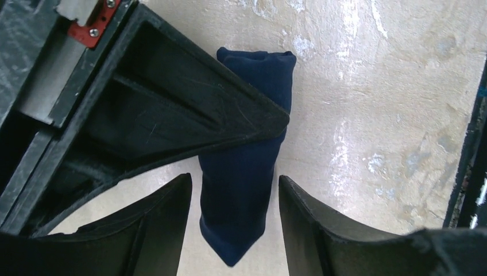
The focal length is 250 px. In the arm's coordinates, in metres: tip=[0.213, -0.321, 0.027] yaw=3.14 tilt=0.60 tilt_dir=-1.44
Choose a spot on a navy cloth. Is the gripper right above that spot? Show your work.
Navy cloth: pixel (237, 168)
Going straight down, the gripper lands at: (234, 180)
Error right in the picture: about 0.004 m
Error up in the picture: about 0.013 m
Picture right, in the arm's axes = (cos(yaw), sin(yaw)) = (cos(3.14), sin(3.14)) = (-1.000, 0.002)
Picture up, in the arm's axes = (-sin(yaw), cos(yaw)) = (-0.002, -1.000)
Move = error right * picture right + error up * picture up = 0.004 * (-1.000, 0.002) + 0.013 * (-0.002, -1.000) = (-0.004, -0.013) m
Target = tip + move = (0.213, -0.321) + (-0.004, -0.013) = (0.209, -0.334) m
Length of the move = sqrt((-0.004)^2 + (-0.013)^2) = 0.014 m
Lined up (within 0.02 m)? 0.014 < 0.02, so yes
